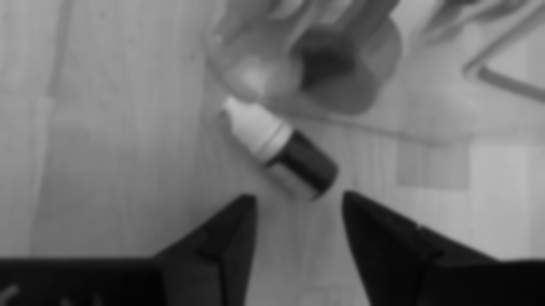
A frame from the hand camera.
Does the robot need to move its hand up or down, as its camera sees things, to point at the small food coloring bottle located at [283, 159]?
up
